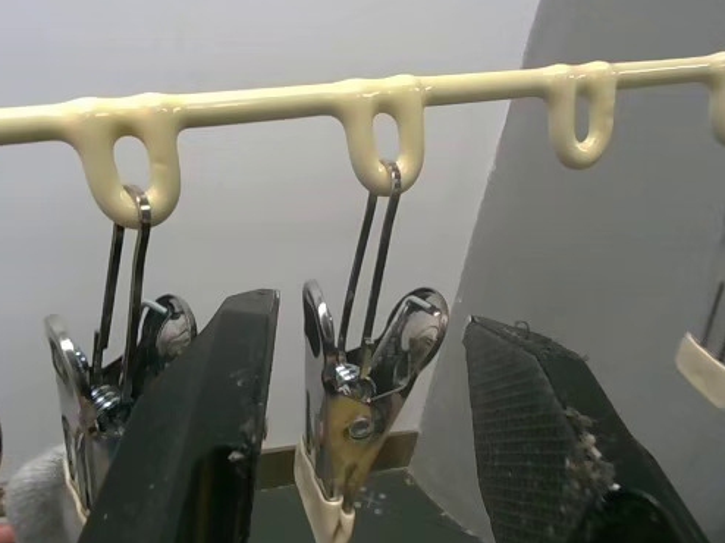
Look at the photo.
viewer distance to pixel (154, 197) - 12.3 cm
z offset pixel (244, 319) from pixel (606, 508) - 2.2 cm
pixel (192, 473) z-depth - 5.9 cm
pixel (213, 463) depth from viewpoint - 6.2 cm
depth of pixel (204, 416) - 6.6 cm
